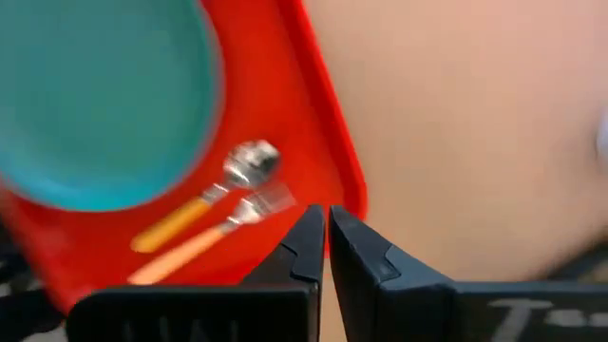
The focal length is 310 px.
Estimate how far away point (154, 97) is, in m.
0.35
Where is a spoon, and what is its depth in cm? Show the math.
Position in the image: (252, 161)
Opposite edges: (139, 233), (276, 148)
Size in pixels = √((276 - 139)² + (233 - 148)²) = 161 px
Physical size ≈ 20.5 cm
Depth = focal length × physical size / size in pixels = 310 × 20.5 / 161 = 39.5 cm
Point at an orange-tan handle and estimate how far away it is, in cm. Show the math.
Position in the image: (150, 238)
Opposite edges: (134, 250), (207, 202)
Size in pixels = √((207 - 134)² + (250 - 202)²) = 87 px
Physical size ≈ 11.4 cm
Depth = focal length × physical size / size in pixels = 310 × 11.4 / 87 = 40.6 cm
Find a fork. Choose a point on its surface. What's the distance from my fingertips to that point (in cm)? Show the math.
Where the fingertips would meet: at (333, 224), depth ≈ 10.9 cm
Fork: at (271, 199), depth ≈ 38.7 cm
Ahead = object depth - fingertip depth = 38.7 - 10.9 = 27.8 cm
Right of the fingertips ≈ -5.1 cm
Down from the fingertips ≈ 1.7 cm
Straight-line distance = √(ahead² + right² + down²) = √(27.8² + (-5.1)² + 1.7²) = 28.3 cm
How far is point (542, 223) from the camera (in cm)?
41.1
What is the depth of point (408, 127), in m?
0.39
